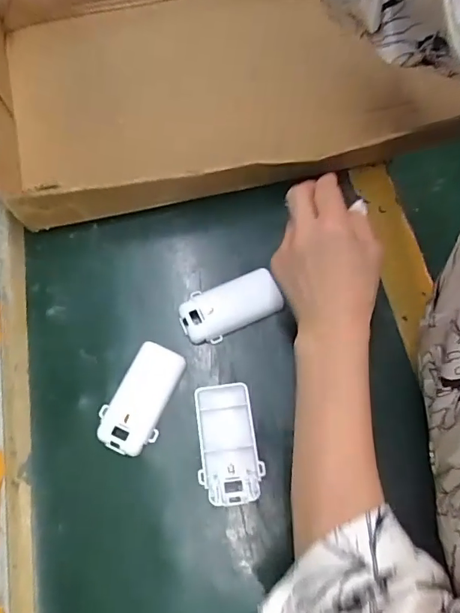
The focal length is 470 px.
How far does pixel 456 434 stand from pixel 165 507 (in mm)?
230

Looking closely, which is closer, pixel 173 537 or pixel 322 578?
pixel 322 578

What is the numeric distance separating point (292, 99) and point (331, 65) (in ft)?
0.200

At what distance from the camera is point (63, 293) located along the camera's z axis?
0.449 m

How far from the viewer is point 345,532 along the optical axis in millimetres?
272

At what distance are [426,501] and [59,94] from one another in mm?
582

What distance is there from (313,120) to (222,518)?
1.680 ft

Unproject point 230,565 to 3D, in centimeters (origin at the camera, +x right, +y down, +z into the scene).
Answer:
(0.1, 20.3, 37.0)

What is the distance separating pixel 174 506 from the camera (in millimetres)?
386

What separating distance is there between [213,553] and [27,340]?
0.246 meters

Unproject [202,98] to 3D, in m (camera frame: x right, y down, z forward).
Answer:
(-0.034, -0.257, 0.584)

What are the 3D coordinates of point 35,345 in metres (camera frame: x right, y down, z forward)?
(-0.178, 0.035, 0.432)

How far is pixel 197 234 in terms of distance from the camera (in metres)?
0.468

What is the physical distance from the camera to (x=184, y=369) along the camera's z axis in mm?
418

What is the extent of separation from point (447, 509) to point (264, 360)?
0.181 metres

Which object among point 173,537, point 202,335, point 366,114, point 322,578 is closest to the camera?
point 322,578

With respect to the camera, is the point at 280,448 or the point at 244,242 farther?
the point at 244,242

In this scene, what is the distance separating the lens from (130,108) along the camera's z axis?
59.6cm

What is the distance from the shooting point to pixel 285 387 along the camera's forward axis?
415 mm

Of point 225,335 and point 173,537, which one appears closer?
point 173,537

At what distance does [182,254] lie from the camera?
1.503ft

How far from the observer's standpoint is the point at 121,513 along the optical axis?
385mm

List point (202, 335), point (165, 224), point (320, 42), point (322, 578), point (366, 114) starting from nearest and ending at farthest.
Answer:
1. point (322, 578)
2. point (202, 335)
3. point (165, 224)
4. point (320, 42)
5. point (366, 114)
